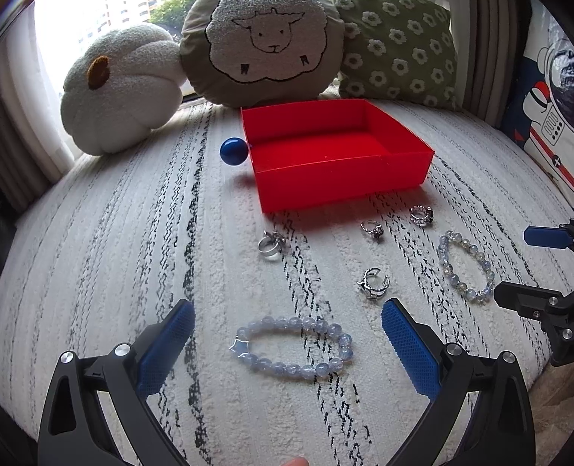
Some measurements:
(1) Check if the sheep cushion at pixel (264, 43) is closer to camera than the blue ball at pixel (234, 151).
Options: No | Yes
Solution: No
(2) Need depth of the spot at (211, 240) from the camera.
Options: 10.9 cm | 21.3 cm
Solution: 21.3 cm
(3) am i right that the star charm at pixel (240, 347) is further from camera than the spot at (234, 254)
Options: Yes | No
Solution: No
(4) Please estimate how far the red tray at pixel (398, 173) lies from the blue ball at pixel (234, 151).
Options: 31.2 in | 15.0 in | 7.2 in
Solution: 7.2 in
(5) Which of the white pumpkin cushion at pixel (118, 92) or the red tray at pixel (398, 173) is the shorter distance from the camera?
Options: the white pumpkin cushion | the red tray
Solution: the red tray
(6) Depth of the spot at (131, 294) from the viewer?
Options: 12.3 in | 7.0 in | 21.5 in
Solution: 7.0 in
